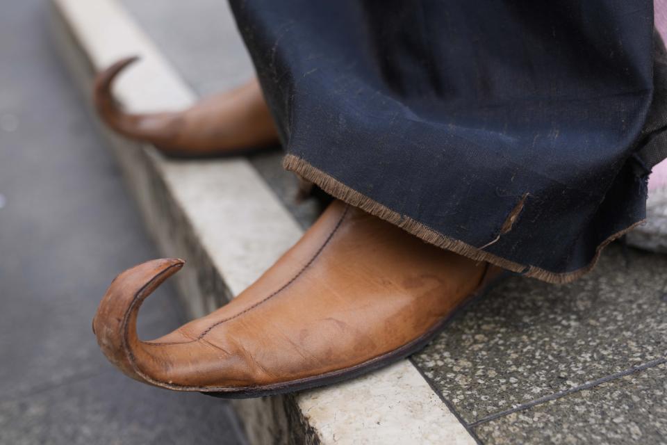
**The brown leather shoe at 299,312 is how far from the camera? Give it in centimetres. Roughly is fine.**
69 cm

**I want to know how far the shoe sole at 358,367 is from the camera. Give it in centimetres. Roughly is fine.**
70 cm

**what depth is the point at 596,33 at
Give it in centimetres. Roughly is fine.**
70 cm

